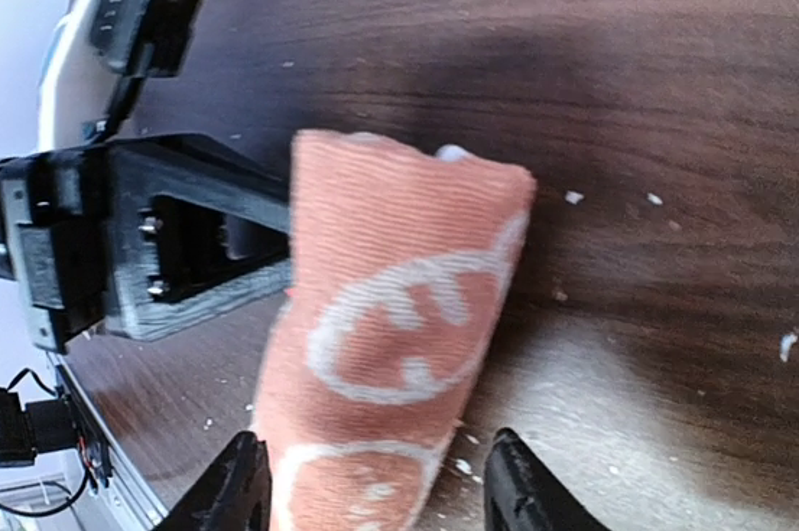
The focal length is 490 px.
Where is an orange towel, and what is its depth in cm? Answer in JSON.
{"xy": [409, 235], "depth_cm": 9.8}
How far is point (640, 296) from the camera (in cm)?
10.5
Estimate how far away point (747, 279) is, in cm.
8.7
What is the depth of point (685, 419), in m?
0.09
